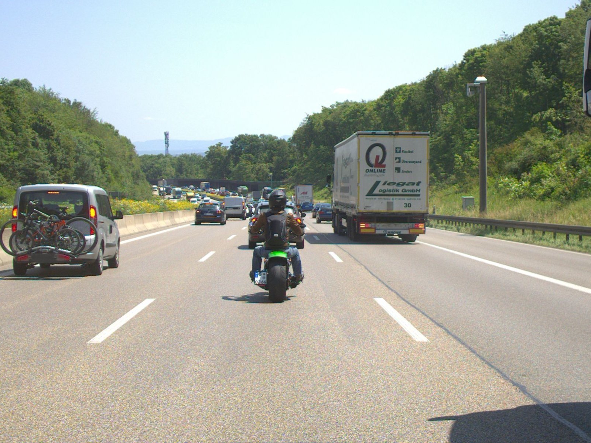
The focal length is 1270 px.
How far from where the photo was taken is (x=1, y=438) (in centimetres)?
811

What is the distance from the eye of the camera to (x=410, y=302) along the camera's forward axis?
19.1 meters

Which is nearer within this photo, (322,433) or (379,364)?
(322,433)

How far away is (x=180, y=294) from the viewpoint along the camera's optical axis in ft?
66.4

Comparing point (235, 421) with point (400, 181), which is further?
point (400, 181)

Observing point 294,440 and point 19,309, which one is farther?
point 19,309

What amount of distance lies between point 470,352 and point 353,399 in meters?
3.28

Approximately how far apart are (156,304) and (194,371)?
7346 mm

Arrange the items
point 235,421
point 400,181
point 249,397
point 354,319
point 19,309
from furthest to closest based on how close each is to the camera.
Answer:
point 400,181
point 19,309
point 354,319
point 249,397
point 235,421

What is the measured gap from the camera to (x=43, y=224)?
79.1 ft

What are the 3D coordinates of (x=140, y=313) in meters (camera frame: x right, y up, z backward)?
(-2.08, -1.23, -17.06)

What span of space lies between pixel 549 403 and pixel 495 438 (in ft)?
5.29

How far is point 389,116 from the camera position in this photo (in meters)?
44.1

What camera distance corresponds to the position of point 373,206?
4411cm

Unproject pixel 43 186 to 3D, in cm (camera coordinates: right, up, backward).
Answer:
(-484, 67, -2424)

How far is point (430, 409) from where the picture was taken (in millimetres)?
9351

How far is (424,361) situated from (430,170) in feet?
106

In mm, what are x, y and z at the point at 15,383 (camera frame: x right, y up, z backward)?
(-2343, -1345, -10584)

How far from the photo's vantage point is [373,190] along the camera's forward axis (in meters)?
44.0

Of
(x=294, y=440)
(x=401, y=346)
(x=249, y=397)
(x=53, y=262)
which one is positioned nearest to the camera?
(x=294, y=440)

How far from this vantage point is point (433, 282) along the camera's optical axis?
23959 mm

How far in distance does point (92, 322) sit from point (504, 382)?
6691 mm

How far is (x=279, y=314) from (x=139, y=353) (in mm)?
4693
